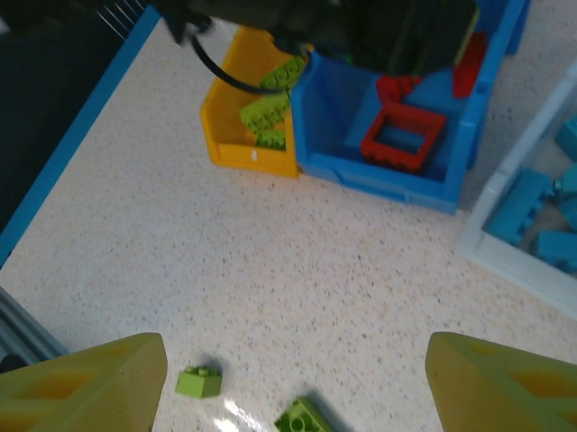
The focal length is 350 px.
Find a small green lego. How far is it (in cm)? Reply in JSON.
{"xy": [199, 382], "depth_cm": 33.2}
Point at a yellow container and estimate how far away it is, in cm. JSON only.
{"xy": [235, 148], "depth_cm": 40.1}
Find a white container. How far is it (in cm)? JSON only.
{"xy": [505, 261], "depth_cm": 26.6}
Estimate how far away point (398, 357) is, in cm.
30.5
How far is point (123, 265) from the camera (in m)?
0.462
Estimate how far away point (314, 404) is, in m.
0.317
